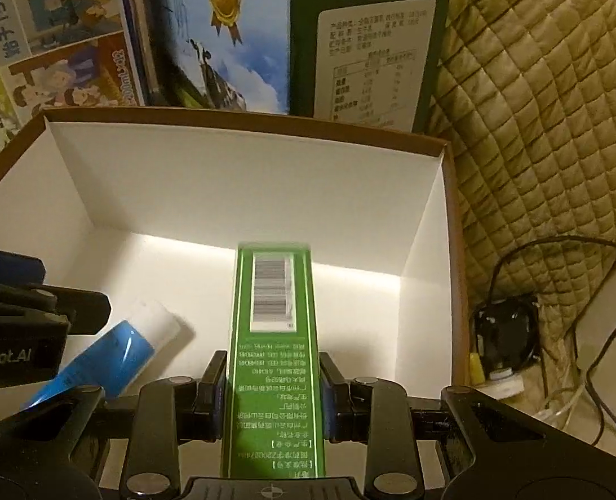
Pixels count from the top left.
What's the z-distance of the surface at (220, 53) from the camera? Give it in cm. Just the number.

26.5

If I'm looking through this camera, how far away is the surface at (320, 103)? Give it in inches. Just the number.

9.3

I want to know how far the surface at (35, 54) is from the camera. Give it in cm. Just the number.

27.9

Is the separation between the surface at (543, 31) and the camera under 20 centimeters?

no

